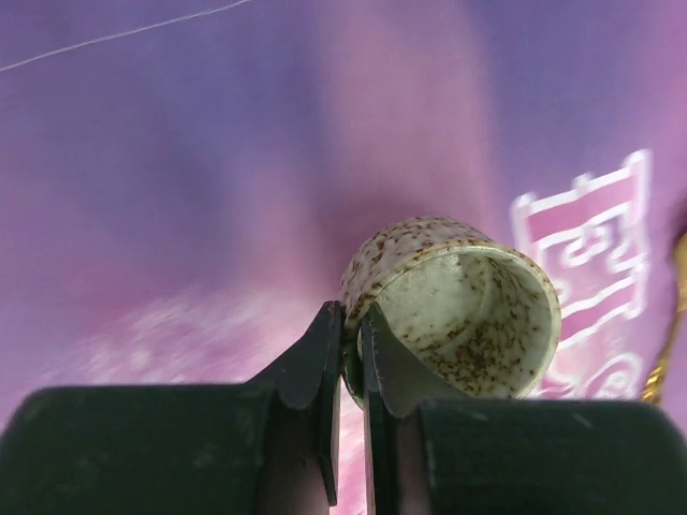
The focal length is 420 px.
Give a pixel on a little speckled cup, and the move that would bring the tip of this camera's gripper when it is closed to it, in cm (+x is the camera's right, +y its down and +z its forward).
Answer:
[461, 306], offset (4.3, 0.0, 1.6)

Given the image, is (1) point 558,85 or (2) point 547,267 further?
(2) point 547,267

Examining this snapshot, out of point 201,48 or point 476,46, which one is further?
point 476,46

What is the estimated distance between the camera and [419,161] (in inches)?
6.52

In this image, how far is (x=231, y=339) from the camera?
170 mm

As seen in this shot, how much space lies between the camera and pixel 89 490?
1.16 inches

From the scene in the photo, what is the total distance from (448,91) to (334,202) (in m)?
0.061

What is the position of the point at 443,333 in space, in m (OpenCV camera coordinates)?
(0.038, 0.030, 0.167)

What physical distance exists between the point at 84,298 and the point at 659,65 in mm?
253

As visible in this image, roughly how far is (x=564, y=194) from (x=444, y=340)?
8.9 cm

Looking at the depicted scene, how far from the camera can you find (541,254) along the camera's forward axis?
7.78 inches

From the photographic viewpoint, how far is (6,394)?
0.154m

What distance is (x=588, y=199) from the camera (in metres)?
0.195

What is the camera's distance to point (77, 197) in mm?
138

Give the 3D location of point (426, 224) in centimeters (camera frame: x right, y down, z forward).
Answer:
(2.6, -1.1, 14.2)

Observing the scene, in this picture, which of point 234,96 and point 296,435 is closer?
point 296,435

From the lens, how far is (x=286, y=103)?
0.145 metres

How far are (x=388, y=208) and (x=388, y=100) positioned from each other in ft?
0.134
